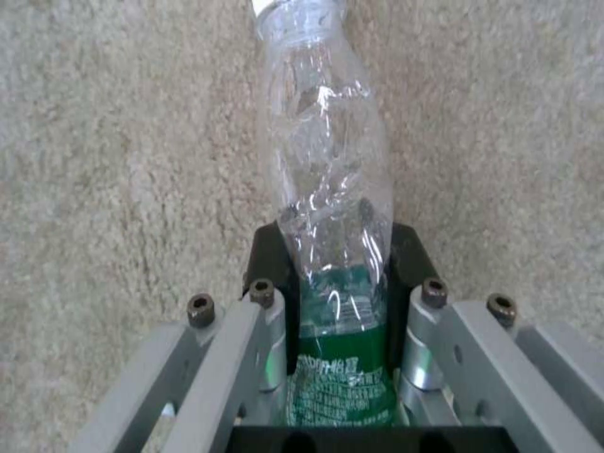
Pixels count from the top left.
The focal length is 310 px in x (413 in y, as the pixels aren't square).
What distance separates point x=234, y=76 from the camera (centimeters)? 14.7 centimeters
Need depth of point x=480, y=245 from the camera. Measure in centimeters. 14.0 centimeters
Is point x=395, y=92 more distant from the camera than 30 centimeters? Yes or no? no
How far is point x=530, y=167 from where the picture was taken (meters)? 0.133 meters
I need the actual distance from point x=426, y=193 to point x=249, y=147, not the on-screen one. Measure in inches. 3.4 inches
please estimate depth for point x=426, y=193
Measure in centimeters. 14.1 centimeters
